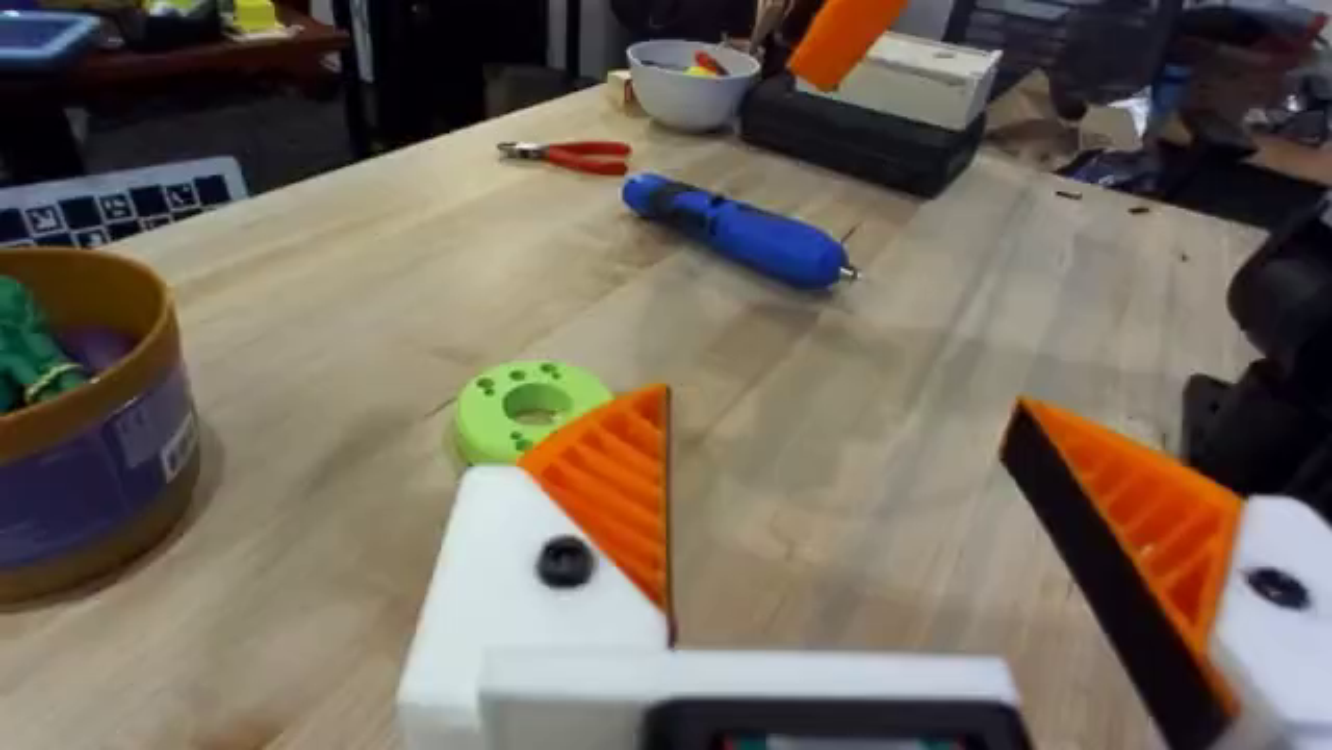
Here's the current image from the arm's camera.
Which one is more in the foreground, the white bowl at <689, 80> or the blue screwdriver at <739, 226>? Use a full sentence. In the depth comparison of the white bowl at <689, 80> and the blue screwdriver at <739, 226>, the closer one is the blue screwdriver.
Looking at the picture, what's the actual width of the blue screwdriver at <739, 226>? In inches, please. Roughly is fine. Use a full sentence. The width across the blue screwdriver at <739, 226> works out to 2 inches.
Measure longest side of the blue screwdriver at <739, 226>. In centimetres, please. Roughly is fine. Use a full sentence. The actual length of the blue screwdriver at <739, 226> is close to 21 centimetres.
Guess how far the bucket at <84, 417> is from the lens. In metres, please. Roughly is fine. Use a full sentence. Looking through the camera, the bucket at <84, 417> is about 0.28 metres away.
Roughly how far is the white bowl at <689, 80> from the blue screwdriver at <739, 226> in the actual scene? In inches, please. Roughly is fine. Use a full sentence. The estimated distance from the blue screwdriver at <739, 226> to the white bowl at <689, 80> is 12 inches.
